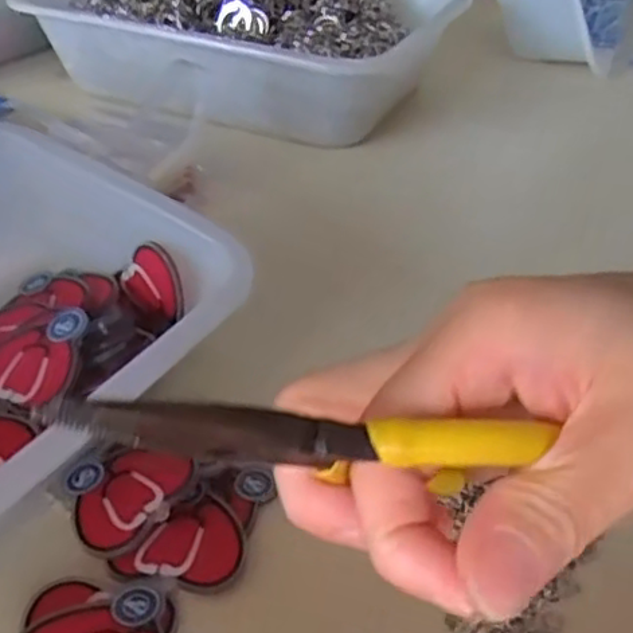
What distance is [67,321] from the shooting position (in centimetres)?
35.3

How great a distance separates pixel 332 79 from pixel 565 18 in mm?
340

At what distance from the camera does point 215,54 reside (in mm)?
550

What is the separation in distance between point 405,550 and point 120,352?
0.224 meters

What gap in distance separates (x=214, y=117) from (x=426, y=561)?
516 millimetres

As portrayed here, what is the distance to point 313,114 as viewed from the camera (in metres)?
0.576

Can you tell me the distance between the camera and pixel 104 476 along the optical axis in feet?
1.080

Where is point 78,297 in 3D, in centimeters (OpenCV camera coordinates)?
(-11.5, -0.9, 38.9)

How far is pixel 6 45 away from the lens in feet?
2.283

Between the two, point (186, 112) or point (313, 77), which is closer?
point (313, 77)

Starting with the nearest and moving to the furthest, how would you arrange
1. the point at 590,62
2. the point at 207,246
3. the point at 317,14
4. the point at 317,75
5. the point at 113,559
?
the point at 113,559
the point at 207,246
the point at 317,75
the point at 317,14
the point at 590,62

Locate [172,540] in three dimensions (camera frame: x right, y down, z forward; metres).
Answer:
(-0.055, 0.086, 0.307)

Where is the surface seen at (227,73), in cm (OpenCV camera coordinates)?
(-6.3, -17.2, 55.8)

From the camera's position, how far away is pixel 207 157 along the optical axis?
0.537m

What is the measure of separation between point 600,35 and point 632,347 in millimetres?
678

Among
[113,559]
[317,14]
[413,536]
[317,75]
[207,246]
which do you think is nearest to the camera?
[413,536]

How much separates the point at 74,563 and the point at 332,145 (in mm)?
387

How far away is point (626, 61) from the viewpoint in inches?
29.31

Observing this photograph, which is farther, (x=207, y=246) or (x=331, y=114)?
(x=331, y=114)

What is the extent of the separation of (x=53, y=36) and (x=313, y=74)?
234 millimetres

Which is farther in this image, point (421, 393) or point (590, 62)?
point (590, 62)

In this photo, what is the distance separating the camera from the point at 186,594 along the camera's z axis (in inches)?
11.47

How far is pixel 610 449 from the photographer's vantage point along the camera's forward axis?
15.0 centimetres
